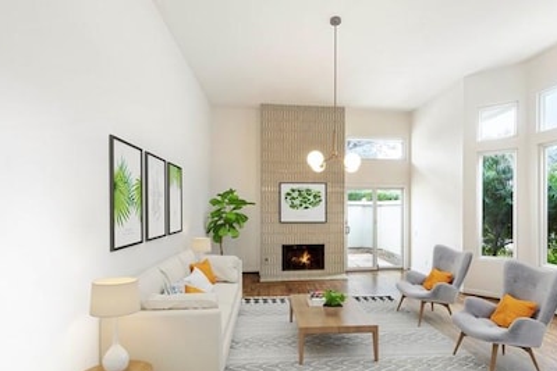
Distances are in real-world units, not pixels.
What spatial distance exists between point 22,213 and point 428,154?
6809 millimetres

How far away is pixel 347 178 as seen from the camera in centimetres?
775

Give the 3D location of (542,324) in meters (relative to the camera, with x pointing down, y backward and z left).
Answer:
(1.18, -2.80, -2.24)

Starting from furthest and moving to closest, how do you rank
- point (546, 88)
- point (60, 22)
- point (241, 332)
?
point (546, 88) → point (241, 332) → point (60, 22)

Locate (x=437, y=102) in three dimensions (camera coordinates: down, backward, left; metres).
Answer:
(-1.57, -6.69, -3.06)

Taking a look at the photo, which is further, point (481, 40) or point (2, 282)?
point (481, 40)

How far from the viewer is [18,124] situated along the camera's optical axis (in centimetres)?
181

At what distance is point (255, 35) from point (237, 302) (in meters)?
3.29

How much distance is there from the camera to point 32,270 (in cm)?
185

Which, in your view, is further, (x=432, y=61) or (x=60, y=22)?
(x=432, y=61)

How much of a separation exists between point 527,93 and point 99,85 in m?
5.63

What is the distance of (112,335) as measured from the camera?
2542 mm

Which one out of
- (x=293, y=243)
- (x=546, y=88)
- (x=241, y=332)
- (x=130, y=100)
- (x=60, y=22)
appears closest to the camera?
(x=60, y=22)

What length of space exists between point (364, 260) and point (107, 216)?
20.7 ft

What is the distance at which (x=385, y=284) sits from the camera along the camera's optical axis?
6.47 meters

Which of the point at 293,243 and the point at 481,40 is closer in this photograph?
the point at 481,40

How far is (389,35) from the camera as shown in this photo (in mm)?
4392

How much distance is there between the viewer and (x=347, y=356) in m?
3.33

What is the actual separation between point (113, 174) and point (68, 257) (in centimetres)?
83

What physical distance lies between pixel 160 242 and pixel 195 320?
69.8 inches

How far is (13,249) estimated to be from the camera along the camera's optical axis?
172cm

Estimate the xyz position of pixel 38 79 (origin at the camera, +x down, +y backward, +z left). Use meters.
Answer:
(-0.55, -1.98, 1.27)

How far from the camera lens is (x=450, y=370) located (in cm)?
300
